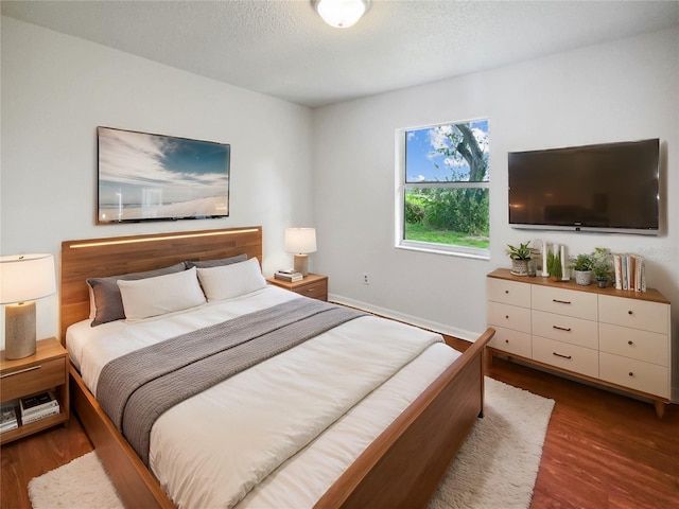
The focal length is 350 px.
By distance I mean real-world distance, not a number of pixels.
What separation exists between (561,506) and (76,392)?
110 inches

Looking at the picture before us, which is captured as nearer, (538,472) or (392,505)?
(392,505)

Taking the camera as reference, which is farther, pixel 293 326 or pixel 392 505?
pixel 293 326

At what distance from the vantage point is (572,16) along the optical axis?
2262 mm

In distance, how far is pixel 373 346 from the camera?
2.10 metres

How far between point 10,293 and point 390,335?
2271 mm

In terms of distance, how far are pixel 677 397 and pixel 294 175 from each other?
403cm

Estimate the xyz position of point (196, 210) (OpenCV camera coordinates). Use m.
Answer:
(-1.37, -0.42, 3.35)

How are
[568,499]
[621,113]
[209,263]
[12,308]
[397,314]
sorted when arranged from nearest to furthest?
[568,499] → [12,308] → [621,113] → [209,263] → [397,314]

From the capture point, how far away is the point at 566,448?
2.04 m

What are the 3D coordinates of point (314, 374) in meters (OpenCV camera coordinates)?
(-0.13, 0.62, 1.79)

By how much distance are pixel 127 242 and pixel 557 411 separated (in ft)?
11.4

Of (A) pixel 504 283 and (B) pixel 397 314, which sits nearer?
(A) pixel 504 283

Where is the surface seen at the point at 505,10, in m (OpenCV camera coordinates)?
(1.04, -1.53, 2.19)

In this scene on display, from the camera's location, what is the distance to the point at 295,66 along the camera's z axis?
10.1ft

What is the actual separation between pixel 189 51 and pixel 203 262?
5.78ft

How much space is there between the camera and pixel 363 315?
263cm

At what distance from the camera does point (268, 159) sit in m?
4.02

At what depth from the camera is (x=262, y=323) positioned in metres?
2.43

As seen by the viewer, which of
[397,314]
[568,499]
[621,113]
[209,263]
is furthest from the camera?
[397,314]

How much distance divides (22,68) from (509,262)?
3.98m

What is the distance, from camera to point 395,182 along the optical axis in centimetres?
393

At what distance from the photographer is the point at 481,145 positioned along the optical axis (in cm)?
343
